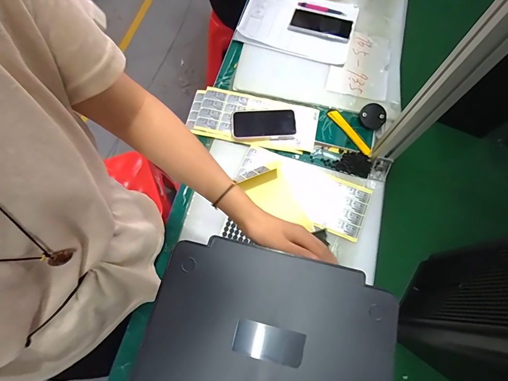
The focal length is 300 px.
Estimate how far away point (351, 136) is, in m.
0.691
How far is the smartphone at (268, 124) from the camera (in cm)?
70.1
